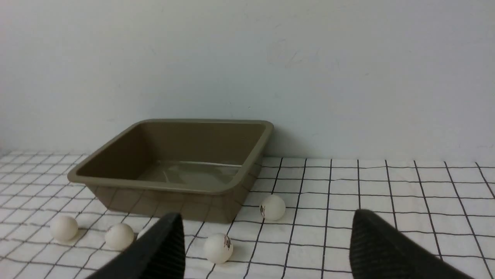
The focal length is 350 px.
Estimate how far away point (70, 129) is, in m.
0.814
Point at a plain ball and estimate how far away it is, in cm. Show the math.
Position in the image: (219, 247)
Endpoints: (214, 234), (222, 262)
Size in pixels = sqrt((222 - 214)**2 + (262 - 234)**2) = 29 px
Physical size ~ 3.8 cm
Distance from the camera = focal length * physical size / size in pixels = 350 * 3.8 / 29 = 45.9 cm
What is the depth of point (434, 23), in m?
0.516
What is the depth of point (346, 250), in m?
0.468
